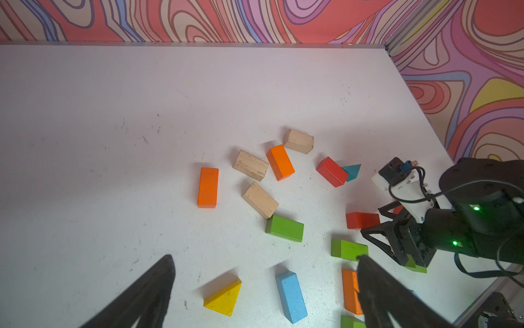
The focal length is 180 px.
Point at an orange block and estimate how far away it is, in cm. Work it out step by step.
Location: (277, 155)
Opposite edges: (273, 147), (286, 177)
Size in the image = sqrt((286 - 273)^2 + (177 - 147)^2) = 33 px
Real size ≈ 6.2 cm
Distance from the camera = focal length * real size / size in the image = 180 * 6.2 / 33 = 33.8 cm
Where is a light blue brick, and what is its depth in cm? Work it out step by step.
Location: (293, 305)
Opposite edges: (280, 300), (301, 294)
Size in the image = sqrt((301 - 280)^2 + (300 - 294)^2) = 22 px
Real size ≈ 3.4 cm
Distance from the camera = focal length * real size / size in the image = 180 * 3.4 / 22 = 27.8 cm
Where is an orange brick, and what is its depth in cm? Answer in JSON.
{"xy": [350, 284], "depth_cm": 32.6}
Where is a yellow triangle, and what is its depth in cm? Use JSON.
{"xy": [221, 302], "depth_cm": 25.7}
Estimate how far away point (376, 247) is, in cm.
38.3
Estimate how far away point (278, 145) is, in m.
0.372
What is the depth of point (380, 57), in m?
0.641
